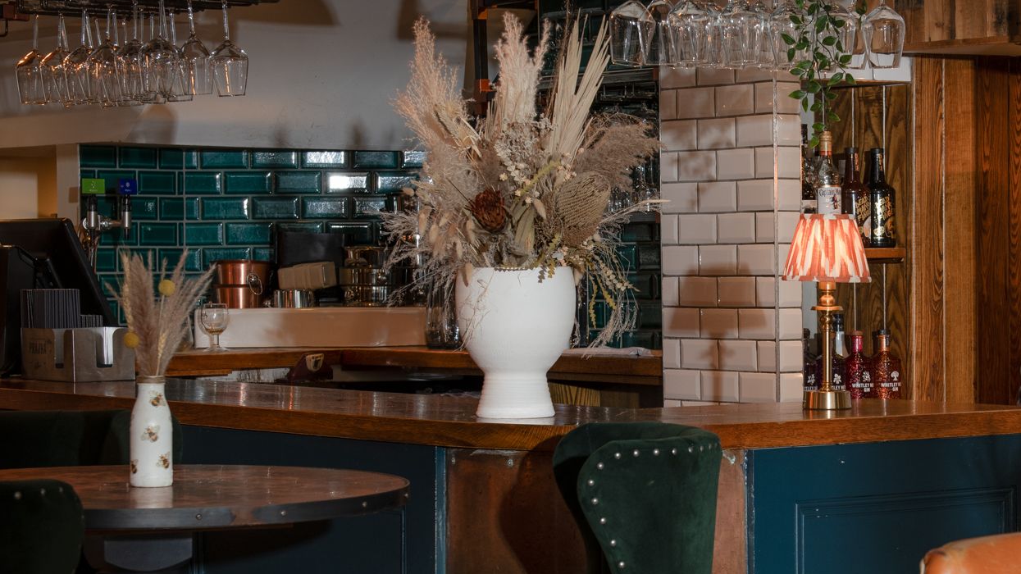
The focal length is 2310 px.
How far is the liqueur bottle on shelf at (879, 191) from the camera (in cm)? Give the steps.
Opposite edges: (878, 147), (882, 247)
True size ≈ 28.6 cm
Size in the image = √((882 − 878)² + (247 − 147)²) = 100 px
Distance = focal length × true size / size in the image = 2310 × 28.6 / 100 = 660.7 cm
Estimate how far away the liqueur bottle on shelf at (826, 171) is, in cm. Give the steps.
Opposite edges: (822, 129), (822, 213)
True size ≈ 23.3 cm
Size in the image = 213 − 129 = 84 px
Distance = focal length × true size / size in the image = 2310 × 23.3 / 84 = 640.8 cm
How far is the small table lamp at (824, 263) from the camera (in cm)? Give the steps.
Opposite edges: (818, 198), (852, 400)
True size ≈ 40.9 cm
Size in the image = √((852 − 818)² + (400 − 198)²) = 205 px
Distance = focal length × true size / size in the image = 2310 × 40.9 / 205 = 460.9 cm
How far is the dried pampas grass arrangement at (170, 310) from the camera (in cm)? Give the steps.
Opposite edges: (138, 257), (139, 378)
True size ≈ 19.1 cm
Size in the image = √((139 − 138)² + (378 − 257)²) = 121 px
Distance = focal length × true size / size in the image = 2310 × 19.1 / 121 = 364.6 cm
